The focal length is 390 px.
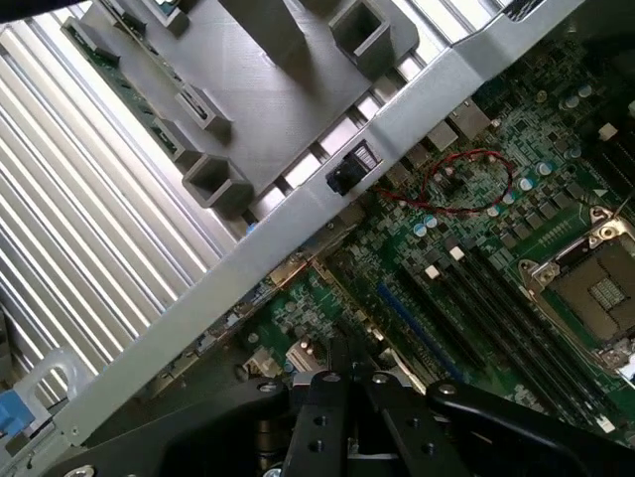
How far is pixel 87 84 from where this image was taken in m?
0.35

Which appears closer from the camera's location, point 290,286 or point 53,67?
point 290,286

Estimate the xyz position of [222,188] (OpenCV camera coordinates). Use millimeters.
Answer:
(-68, -40, 284)

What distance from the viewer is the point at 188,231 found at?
342 mm

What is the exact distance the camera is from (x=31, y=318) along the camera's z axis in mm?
387

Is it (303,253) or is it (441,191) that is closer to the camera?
(303,253)

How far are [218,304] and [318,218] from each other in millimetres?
52

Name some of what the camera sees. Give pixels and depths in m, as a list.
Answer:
- green motherboard (476, 229): 0.271 m

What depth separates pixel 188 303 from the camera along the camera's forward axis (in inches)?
6.09

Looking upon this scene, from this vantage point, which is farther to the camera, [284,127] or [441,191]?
[284,127]

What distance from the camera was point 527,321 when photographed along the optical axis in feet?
0.88

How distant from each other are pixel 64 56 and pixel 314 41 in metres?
0.23

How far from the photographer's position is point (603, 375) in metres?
0.26

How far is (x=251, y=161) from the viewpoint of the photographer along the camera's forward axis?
317 millimetres

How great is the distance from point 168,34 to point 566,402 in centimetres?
41.1

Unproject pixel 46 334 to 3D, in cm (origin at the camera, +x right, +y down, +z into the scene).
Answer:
(-27.0, 9.1, 38.6)

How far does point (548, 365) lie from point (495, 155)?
0.15m

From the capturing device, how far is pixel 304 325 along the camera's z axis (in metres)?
0.31
